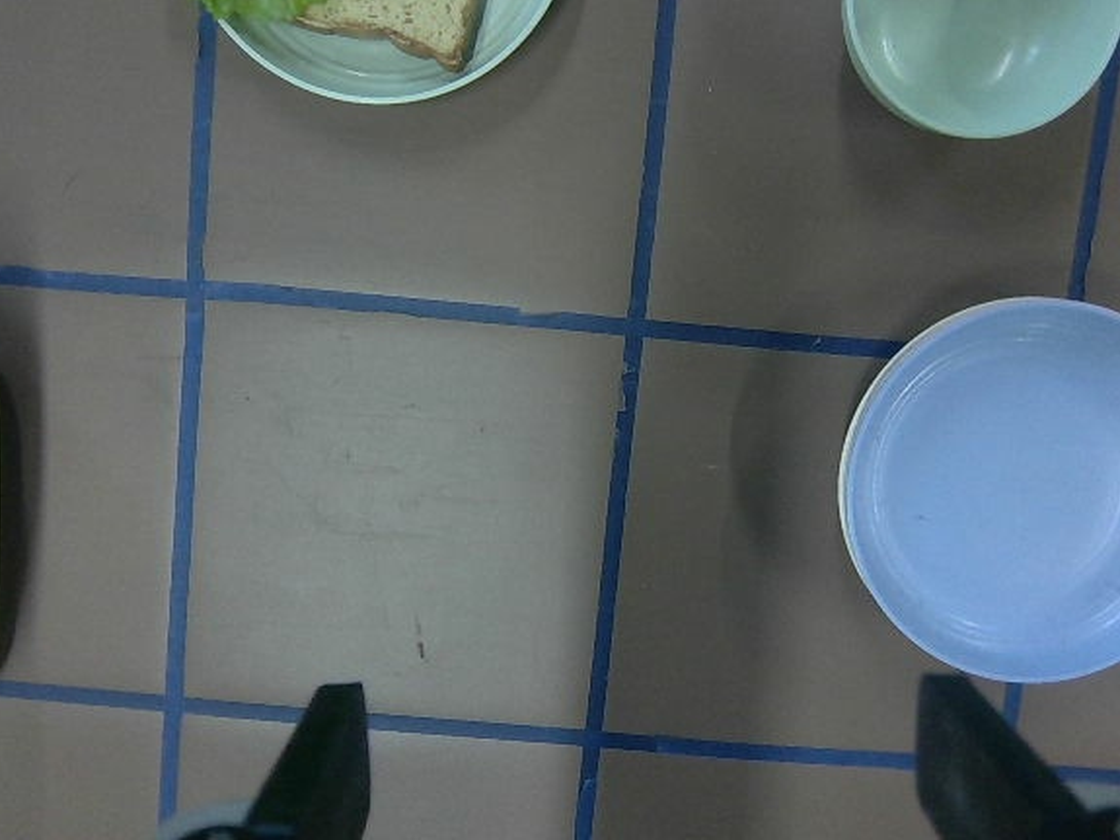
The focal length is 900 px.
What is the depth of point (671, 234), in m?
0.49
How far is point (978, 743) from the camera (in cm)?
12.4
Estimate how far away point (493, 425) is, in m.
0.50
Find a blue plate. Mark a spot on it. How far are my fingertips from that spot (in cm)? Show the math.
Where the fingertips would meet: pixel (636, 699), depth: about 16.0 cm
Blue plate: pixel (1013, 478), depth: about 50.4 cm
Forward = object depth - fingertip depth = 50.4 - 16.0 = 34.4 cm
Right of the fingertips: about 23.8 cm
Down from the fingertips: about 0.0 cm
Straight-line distance = sqrt(forward^2 + right^2 + down^2) = sqrt(34.4^2 + 23.8^2 + 0.0^2) = 41.8 cm
